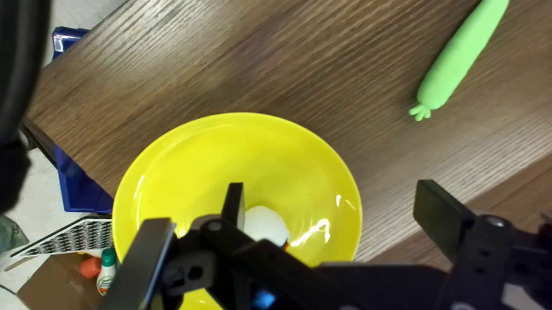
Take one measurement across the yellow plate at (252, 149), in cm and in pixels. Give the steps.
Actual size: about 17.0 cm
Edge pixels: (120, 184), (358, 192)
Size in pixels = sqrt((358 - 120)^2 + (192 - 184)^2) = 238 px
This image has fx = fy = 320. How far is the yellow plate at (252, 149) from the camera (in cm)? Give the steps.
Depth = focal length * actual size / size in pixels = 320 * 17.0 / 238 = 22.9 cm
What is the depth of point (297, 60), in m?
0.220
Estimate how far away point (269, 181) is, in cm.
24.3
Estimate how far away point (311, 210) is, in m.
0.254
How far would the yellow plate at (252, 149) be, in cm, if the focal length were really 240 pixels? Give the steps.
Depth = focal length * actual size / size in pixels = 240 * 17.0 / 238 = 17.1 cm
